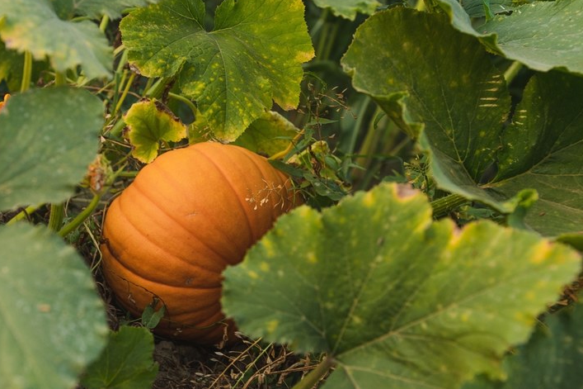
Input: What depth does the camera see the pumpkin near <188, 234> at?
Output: The pumpkin near <188, 234> appears at a camera distance of 1286 millimeters.
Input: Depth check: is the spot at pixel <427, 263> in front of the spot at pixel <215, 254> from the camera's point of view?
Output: Yes.
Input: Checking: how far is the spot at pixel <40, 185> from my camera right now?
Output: The spot at pixel <40, 185> appears at a camera distance of 935 millimeters.
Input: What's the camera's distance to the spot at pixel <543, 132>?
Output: From the viewpoint of this photo, the spot at pixel <543, 132> is 1188 millimeters away.
